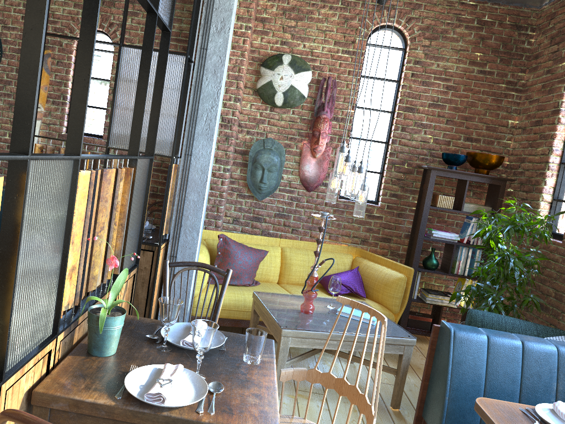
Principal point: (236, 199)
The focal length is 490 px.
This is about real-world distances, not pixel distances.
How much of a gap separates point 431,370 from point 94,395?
184 centimetres

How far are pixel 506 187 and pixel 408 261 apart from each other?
118cm

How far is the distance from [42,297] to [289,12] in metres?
4.08

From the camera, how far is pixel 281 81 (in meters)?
4.70

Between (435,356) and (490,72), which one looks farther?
(490,72)

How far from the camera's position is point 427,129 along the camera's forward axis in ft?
15.8

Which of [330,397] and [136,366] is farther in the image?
[330,397]

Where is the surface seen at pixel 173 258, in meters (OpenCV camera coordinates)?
(-0.45, 0.42, 3.49)

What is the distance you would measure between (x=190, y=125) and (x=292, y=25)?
202 cm

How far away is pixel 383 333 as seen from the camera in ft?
5.97

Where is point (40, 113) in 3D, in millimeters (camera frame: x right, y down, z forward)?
(-1986, -871, 4927)

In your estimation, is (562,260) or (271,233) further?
(271,233)

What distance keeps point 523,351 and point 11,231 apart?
2.38 meters

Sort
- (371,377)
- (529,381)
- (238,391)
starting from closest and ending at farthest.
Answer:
(238,391), (529,381), (371,377)

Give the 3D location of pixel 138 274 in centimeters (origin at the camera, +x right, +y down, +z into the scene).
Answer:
(-65, 50, 326)

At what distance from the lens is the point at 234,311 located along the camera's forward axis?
3906 mm

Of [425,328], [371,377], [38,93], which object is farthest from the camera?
[425,328]

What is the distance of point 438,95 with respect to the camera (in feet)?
15.7

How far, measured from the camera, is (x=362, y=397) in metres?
1.88

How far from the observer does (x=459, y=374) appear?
236cm

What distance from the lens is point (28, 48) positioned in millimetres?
1192

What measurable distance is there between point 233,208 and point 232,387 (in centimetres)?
336

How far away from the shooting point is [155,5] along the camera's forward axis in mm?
2216
